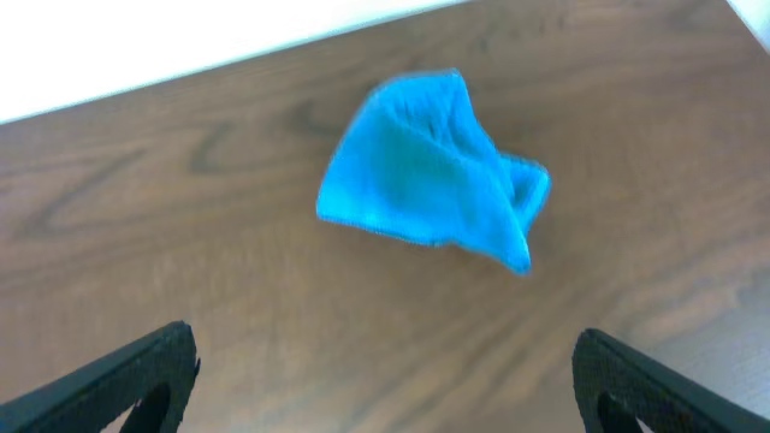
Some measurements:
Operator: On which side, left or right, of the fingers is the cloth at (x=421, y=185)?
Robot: right
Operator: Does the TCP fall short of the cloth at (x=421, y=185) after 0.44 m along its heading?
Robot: no
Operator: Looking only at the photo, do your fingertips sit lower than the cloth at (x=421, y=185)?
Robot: yes
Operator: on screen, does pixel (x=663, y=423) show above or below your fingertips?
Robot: below
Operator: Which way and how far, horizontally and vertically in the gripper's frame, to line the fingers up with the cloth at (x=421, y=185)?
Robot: 0.027 m right / 0.024 m down
